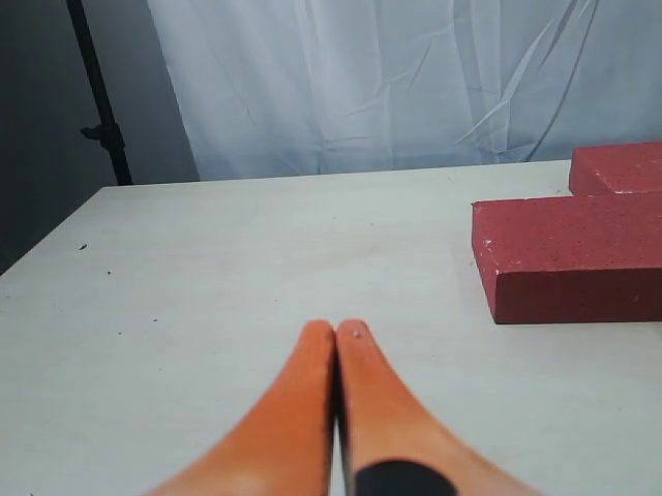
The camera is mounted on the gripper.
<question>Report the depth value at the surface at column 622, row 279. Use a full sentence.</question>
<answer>The camera sees the surface at column 622, row 279 at a depth of 37.4 centimeters.</answer>
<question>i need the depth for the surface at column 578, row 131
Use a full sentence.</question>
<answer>The camera is separated from the surface at column 578, row 131 by 69.9 centimeters.</answer>
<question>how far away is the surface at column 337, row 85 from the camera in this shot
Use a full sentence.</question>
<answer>From the lens, the surface at column 337, row 85 is about 69.0 centimeters away.</answer>
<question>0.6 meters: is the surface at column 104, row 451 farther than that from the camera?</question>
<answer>Nope</answer>
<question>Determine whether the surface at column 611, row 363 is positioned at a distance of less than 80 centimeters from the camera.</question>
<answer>Yep</answer>
